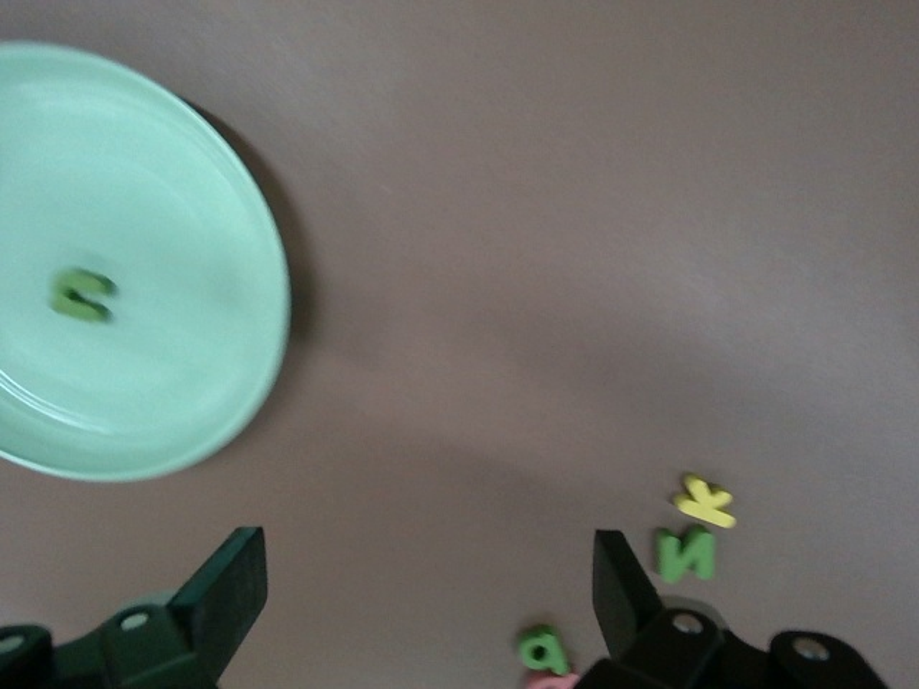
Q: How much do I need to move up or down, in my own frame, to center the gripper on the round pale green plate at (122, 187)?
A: Up 13.1 centimeters.
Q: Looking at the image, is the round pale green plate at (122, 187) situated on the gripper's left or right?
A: Left.
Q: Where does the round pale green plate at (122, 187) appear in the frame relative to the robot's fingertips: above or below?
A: Above.
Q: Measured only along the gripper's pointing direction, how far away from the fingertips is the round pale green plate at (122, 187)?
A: 11.2 centimeters.
